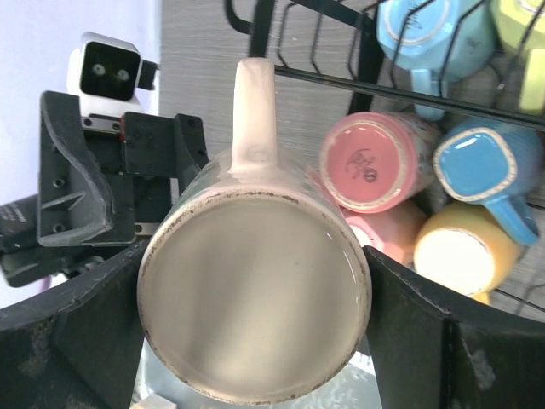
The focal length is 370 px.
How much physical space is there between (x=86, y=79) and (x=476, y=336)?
288 mm

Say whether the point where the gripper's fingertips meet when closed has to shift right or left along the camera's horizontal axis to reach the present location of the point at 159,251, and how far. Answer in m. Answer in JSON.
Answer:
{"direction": "left", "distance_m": 0.027}

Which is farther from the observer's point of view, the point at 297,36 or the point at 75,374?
the point at 297,36

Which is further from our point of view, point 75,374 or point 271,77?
point 271,77

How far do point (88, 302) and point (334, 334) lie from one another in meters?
0.07

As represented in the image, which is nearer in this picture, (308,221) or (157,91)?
(308,221)

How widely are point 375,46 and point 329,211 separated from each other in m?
0.31

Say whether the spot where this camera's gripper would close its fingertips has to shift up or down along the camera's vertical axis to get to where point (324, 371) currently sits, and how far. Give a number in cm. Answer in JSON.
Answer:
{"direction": "down", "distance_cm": 3.3}

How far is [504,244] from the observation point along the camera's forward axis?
0.956ft

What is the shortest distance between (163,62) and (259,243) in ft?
2.10

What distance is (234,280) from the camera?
0.363 ft

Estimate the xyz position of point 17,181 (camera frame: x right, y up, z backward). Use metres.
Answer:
(-0.428, 0.038, -0.604)

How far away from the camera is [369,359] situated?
0.49 metres

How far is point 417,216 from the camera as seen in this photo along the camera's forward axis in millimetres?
380

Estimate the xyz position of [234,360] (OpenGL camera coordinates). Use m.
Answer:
(-0.012, -0.049, -0.115)

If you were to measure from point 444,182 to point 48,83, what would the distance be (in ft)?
2.06

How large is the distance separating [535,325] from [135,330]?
110 mm

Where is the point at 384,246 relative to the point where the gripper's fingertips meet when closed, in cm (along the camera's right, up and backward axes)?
(10.4, -1.7, -17.3)

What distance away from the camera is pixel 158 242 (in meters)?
0.11

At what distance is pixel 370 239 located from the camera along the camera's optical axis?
323 mm

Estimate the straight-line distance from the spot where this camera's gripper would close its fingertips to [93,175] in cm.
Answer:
11.1

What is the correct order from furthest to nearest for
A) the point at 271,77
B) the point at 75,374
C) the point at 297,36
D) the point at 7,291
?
the point at 7,291
the point at 297,36
the point at 271,77
the point at 75,374

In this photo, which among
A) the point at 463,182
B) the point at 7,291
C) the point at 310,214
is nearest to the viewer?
the point at 310,214

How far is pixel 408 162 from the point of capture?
0.953ft

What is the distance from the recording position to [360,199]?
31.8cm

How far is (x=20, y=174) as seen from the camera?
60.4 centimetres

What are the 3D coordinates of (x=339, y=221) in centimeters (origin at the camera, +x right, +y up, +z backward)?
(1.9, -0.5, -10.8)
